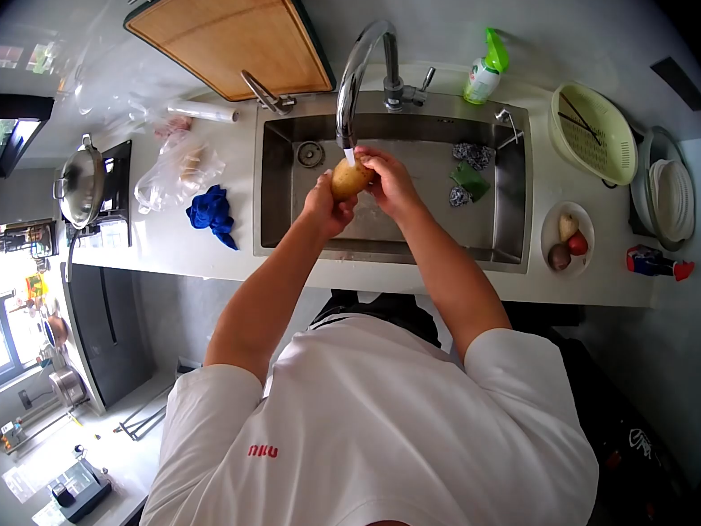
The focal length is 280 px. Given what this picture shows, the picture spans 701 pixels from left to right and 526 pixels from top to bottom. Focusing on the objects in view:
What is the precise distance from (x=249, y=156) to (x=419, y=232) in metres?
0.509

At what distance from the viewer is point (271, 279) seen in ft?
1.301

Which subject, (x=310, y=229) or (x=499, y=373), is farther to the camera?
(x=310, y=229)

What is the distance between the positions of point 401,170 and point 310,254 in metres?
0.221

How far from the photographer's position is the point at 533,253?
0.594 meters

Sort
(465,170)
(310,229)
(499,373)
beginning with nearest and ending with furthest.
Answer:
(499,373), (310,229), (465,170)

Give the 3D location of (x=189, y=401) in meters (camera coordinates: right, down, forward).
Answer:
(-0.185, 0.159, 0.249)

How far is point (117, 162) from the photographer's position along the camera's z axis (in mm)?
711

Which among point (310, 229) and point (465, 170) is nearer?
point (310, 229)

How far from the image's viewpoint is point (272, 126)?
743 mm

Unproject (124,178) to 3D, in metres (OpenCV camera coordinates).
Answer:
(-0.865, -0.344, 0.755)

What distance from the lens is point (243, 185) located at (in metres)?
0.693

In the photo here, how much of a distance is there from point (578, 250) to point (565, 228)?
0.072 meters

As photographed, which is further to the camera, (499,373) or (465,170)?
(465,170)

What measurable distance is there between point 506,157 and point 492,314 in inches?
24.61

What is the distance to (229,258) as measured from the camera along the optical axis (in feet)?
2.426

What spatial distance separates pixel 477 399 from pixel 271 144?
90.9 centimetres

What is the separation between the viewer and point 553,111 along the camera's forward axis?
43.1cm

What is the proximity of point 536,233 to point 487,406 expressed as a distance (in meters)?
0.569

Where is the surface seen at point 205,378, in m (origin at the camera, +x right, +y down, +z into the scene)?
(-0.169, 0.135, 0.269)

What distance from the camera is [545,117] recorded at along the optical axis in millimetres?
523

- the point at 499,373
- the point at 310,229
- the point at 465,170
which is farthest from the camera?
the point at 465,170

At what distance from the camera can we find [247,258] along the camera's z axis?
719mm
